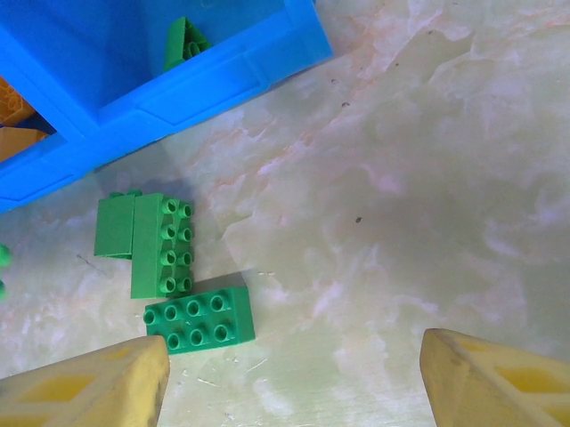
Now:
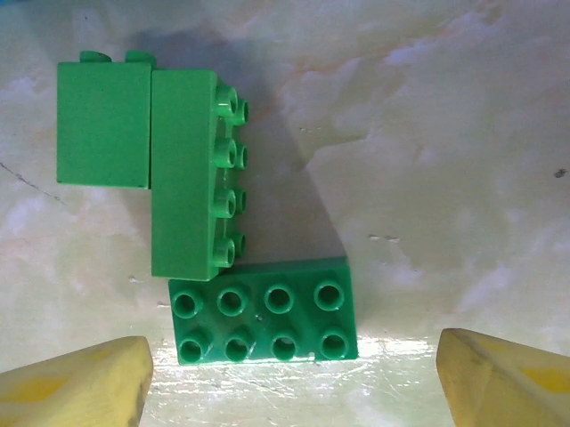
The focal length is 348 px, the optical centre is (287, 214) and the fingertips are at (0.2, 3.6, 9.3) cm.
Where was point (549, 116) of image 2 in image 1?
[346, 188]
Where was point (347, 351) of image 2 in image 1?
[228, 336]
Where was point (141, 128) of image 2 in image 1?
[129, 225]
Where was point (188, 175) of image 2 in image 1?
[147, 244]
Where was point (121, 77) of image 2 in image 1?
[122, 202]
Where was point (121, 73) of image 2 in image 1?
[123, 200]
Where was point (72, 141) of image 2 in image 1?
[101, 235]
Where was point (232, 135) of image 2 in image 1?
[180, 224]
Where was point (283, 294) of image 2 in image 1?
[196, 305]
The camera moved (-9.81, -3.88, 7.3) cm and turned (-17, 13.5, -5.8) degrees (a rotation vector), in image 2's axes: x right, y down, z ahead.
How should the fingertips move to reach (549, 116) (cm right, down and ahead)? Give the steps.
Match in image 1: (346, 188)
Lens distortion: small
Without the rotation = (346, 188) rotated by (17, -13.5, 5.8) degrees = (272, 82)
Disparity in x = 272 − 549 = -277 px
Pixels from centre = 272 − 287 = -15 px
Depth = (focal length × move right − pixels from centre × move ahead) / disparity = (348 × (-9.81) − (-15) × 7.3) / (-277) = (-3413.88 − (-109.5)) / (-277) = -3304.38 / (-277) = 11.9 cm
Right of the camera = (x − centre x) × depth / focal length = (549 − 287) × 11.9 / 348 = 9.0 cm
Down from the camera = (y − centre y) × depth / focal length = (116 − 214) × 11.9 / 348 = -3.4 cm
Offset = (right, down, depth) − fingertips = (9.0, -3.4, 11.9) − (0.2, 3.6, 9.3) = (8.8, -7.0, 2.6) cm
Between the fingers? no
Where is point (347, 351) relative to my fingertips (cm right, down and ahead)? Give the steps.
Match in image 1: (228, 336)
Lens distortion: small
Without the rotation = (228, 336) rotated by (17, -13.5, 5.8) degrees = (137, 222)
Disparity in x = 137 − 347 = -210 px
Pixels from centre = 137 − 287 = -150 px
Depth = (focal length × move right − pixels from centre × move ahead) / disparity = (348 × (-9.81) − (-150) × 7.3) / (-210) = (-3413.88 − (-1095)) / (-210) = -2318.88 / (-210) = 11.0 cm
Right of the camera = (x − centre x) × depth / focal length = (347 − 287) × 11.0 / 348 = 1.9 cm
Down from the camera = (y − centre y) × depth / focal length = (351 − 214) × 11.0 / 348 = 4.3 cm
Offset = (right, down, depth) − fingertips = (1.9, 4.3, 11.0) − (0.2, 3.6, 9.3) = (1.7, 0.7, 1.7) cm
Between the fingers? maybe
